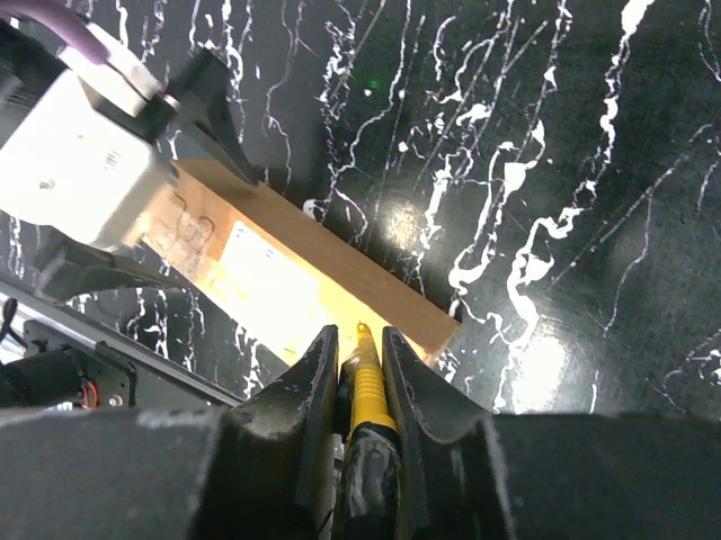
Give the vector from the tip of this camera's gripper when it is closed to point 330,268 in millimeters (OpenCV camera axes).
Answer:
(-20, -24, 138)

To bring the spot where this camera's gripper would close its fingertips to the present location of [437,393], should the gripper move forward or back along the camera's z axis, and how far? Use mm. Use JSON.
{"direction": "back", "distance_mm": 64}

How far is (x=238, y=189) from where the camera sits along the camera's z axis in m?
0.33

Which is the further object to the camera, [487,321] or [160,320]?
[160,320]

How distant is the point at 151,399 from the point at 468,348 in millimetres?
357

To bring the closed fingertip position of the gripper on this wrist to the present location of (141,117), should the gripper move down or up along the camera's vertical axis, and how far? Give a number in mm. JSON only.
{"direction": "up", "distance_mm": 89}

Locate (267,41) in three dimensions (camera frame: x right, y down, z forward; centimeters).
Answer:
(-7.8, -18.8, 35.1)

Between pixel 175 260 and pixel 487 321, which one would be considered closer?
pixel 487 321

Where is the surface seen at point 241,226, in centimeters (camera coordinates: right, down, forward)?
(-8.3, -3.2, 29.7)

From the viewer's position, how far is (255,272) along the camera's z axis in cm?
29.7

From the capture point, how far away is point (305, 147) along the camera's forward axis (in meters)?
0.35

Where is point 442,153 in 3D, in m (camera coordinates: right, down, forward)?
(0.053, -0.084, 0.304)

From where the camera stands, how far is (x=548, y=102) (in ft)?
0.89

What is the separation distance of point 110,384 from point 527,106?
1.651 ft

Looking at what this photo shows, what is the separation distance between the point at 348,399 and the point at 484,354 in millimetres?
223

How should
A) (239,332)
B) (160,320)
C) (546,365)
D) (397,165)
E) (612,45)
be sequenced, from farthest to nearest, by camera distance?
(160,320)
(239,332)
(397,165)
(546,365)
(612,45)

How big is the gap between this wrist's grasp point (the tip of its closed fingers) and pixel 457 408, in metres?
0.07

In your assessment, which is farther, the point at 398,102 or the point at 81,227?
the point at 398,102

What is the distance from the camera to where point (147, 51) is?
40.8 centimetres

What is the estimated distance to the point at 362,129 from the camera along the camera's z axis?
32.7 cm

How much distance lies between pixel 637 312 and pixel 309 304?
20.2 cm

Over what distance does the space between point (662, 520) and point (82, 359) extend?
599 millimetres

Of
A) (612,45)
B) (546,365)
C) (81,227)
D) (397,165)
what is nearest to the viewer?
(81,227)

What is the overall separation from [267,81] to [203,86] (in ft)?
0.51

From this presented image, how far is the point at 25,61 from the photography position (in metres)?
0.19

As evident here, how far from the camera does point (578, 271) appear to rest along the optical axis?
0.911 feet

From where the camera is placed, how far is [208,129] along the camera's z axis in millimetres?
250
